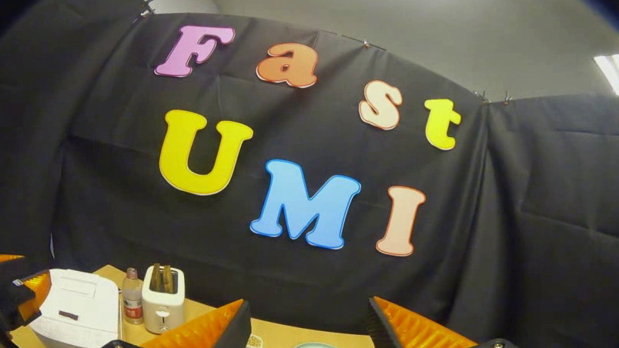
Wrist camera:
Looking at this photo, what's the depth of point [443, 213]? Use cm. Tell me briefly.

94.3 cm, roughly.

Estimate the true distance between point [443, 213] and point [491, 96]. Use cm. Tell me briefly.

It's about 86.8 cm.

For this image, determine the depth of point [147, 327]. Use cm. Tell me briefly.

Approximately 45.8 cm.

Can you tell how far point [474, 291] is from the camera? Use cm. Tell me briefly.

It's roughly 68.6 cm from the lens.

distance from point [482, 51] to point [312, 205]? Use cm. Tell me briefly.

I get 167.1 cm.

